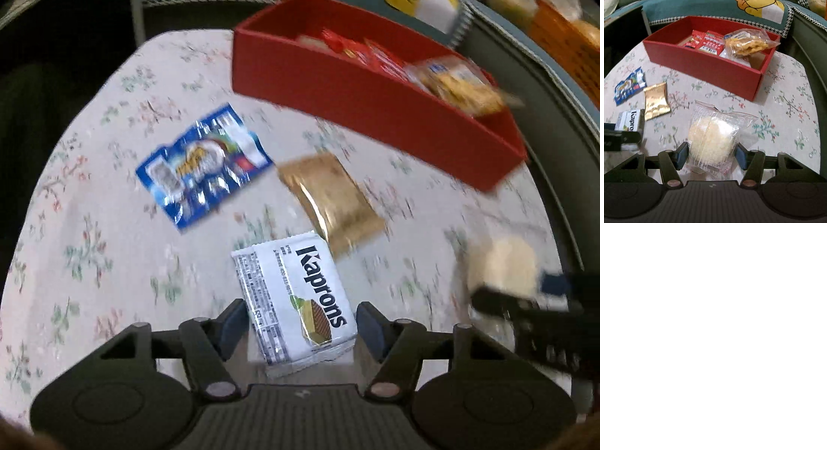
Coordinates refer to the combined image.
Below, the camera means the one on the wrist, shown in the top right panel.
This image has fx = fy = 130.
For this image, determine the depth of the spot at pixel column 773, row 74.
26.4 cm

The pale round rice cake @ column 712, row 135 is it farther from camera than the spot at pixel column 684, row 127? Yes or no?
no

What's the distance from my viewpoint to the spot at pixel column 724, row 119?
13.7 cm

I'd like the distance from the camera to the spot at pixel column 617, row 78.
28.1 cm

